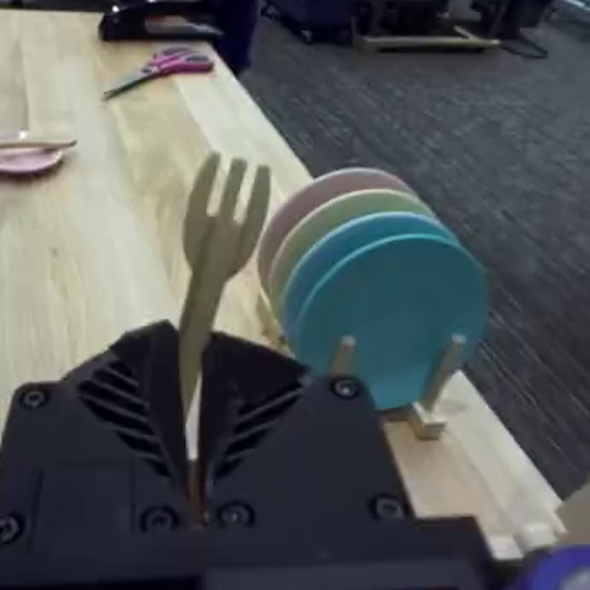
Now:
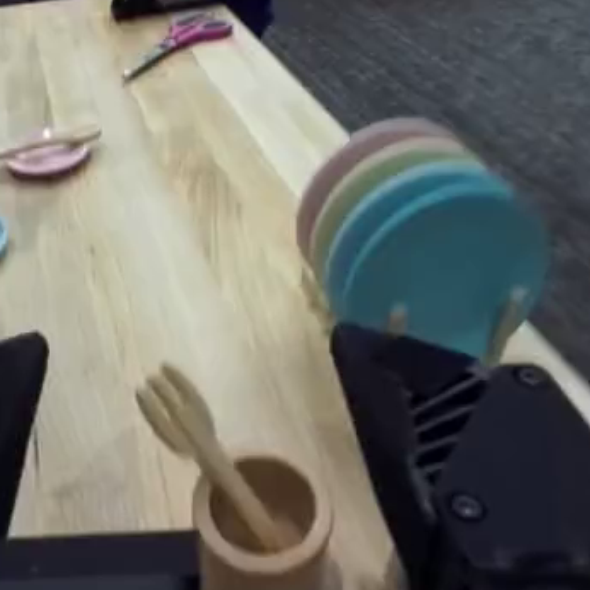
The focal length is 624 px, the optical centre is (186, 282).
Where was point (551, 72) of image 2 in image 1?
[501, 155]
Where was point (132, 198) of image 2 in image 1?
[100, 208]
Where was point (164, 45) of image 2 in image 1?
[147, 70]
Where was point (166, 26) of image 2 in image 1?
[150, 53]
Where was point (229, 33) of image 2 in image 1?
[210, 69]
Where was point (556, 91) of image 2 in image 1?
[504, 172]
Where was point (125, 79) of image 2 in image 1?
[105, 96]
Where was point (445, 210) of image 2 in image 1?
[401, 251]
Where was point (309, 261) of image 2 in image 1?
[267, 287]
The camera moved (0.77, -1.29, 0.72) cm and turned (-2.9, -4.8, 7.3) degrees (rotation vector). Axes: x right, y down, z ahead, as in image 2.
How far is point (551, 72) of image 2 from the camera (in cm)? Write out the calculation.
In image 1: (501, 155)
Lens distortion: small
Without the rotation = (501, 155) rotated by (2.9, 4.8, -7.3) degrees = (552, 70)
Parallax in y = 70 − 72 = -2 px, too small to triangulate
Estimated depth ≈ 257.9 cm
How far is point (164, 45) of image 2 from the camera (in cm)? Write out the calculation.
In image 1: (147, 70)
Lens distortion: small
Without the rotation = (147, 70) rotated by (2.9, 4.8, -7.3) degrees = (170, 39)
Parallax in x = 170 − 164 = 6 px, too small to triangulate
Estimated depth ≈ 76.0 cm
